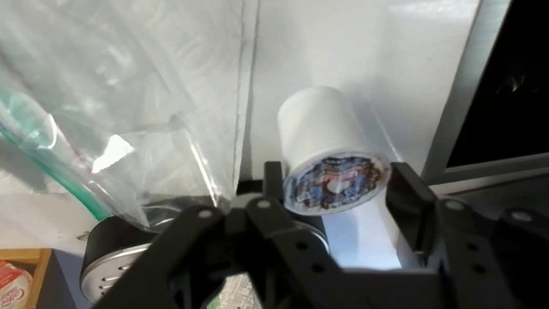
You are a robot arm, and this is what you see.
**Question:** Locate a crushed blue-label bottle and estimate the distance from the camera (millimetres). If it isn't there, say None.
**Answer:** None

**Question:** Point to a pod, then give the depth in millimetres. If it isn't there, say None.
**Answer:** (318,123), 156 mm

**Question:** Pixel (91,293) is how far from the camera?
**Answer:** 286 mm

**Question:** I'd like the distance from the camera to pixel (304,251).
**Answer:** 94 mm

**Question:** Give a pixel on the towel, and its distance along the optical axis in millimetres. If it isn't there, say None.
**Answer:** None

